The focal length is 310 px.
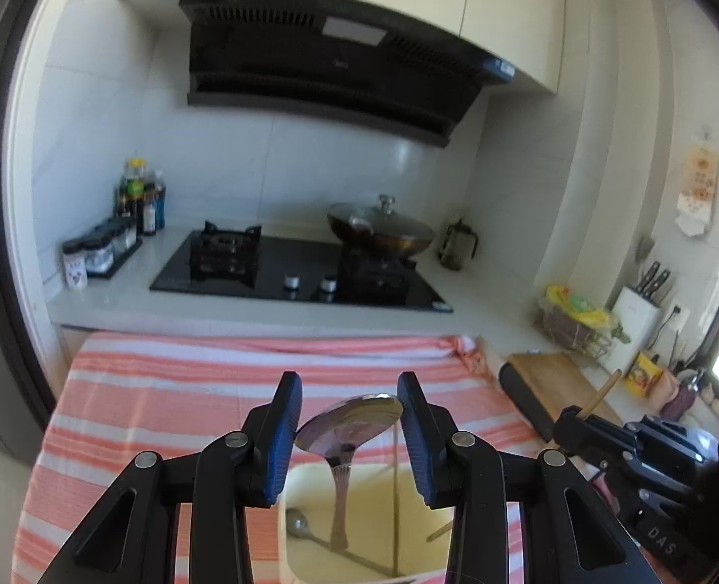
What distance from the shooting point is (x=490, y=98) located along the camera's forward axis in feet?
3.249

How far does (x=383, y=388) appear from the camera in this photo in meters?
0.560

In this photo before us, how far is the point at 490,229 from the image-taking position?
1.032m

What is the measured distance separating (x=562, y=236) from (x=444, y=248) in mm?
487

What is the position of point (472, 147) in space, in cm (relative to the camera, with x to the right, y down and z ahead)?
(46.0, -58.5, 109.8)

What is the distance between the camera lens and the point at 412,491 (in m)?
0.281

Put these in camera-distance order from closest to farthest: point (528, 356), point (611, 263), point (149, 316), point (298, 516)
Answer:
point (298, 516)
point (149, 316)
point (528, 356)
point (611, 263)

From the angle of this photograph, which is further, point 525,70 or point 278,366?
point 525,70

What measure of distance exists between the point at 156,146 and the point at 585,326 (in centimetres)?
145.0

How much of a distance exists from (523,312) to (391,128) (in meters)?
0.729

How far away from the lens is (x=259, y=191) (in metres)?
0.996

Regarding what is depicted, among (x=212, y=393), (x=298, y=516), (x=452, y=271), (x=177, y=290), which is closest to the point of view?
(x=298, y=516)

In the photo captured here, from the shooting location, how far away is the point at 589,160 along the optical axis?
684 millimetres

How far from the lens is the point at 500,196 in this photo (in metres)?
0.989

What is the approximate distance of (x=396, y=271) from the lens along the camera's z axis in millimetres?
876

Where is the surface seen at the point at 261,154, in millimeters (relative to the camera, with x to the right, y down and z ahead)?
(-326, -468, 938)

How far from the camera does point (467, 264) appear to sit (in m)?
1.146

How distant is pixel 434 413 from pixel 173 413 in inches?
17.67

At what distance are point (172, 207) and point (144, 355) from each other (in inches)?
26.56

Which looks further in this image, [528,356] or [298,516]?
[528,356]

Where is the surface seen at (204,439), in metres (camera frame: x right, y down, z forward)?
(-0.219, 0.209, 0.366)

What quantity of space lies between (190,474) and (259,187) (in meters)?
1.055
